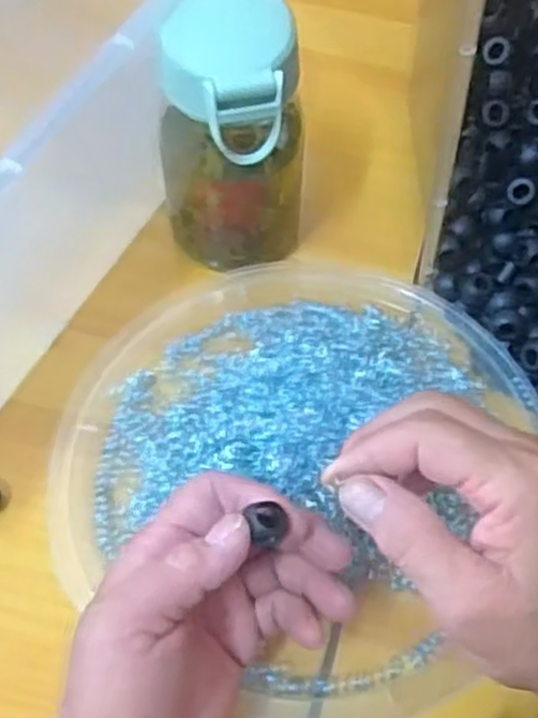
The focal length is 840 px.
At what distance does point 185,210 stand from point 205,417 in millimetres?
113

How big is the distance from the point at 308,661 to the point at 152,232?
255mm

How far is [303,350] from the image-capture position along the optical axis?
41.4cm

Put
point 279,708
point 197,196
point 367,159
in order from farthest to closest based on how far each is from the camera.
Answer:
1. point 367,159
2. point 197,196
3. point 279,708

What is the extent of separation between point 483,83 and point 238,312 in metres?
0.175

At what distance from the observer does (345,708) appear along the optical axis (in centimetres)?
35.7

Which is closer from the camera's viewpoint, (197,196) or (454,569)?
(454,569)

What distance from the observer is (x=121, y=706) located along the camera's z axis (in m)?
0.269

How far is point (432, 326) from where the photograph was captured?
44.5 centimetres

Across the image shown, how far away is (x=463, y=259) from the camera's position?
45.1 centimetres

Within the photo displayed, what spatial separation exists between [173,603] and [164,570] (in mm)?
12

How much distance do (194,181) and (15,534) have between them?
19.5 centimetres

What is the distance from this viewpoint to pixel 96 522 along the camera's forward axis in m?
0.393

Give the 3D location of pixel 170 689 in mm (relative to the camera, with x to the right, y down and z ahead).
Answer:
(-34, 113, 281)

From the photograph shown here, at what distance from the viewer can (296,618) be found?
1.065 feet

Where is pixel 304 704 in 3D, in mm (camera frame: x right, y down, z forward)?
(16, 151, 359)

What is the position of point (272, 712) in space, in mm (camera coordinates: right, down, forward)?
(1, 154, 356)

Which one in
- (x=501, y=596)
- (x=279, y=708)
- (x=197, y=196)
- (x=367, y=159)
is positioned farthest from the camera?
(x=367, y=159)

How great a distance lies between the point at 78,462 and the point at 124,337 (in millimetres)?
72

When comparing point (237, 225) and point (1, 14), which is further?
point (1, 14)

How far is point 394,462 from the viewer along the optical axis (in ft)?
0.950

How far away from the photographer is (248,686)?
1.175 feet

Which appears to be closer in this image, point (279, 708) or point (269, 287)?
point (279, 708)
